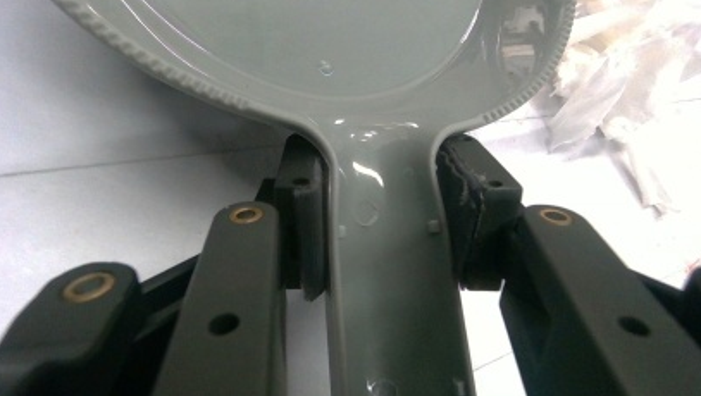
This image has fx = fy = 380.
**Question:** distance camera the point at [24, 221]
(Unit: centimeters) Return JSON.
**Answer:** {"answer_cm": 9.6}

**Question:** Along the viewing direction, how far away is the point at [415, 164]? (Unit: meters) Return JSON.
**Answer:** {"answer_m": 0.091}

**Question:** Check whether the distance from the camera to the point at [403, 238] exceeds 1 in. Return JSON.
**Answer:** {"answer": true}

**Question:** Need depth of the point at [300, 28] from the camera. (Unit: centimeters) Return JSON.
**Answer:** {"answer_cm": 10.9}

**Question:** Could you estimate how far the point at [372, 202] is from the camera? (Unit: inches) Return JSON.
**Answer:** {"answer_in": 3.5}

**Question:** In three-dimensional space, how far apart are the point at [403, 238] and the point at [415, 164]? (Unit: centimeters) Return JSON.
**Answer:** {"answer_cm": 1.9}

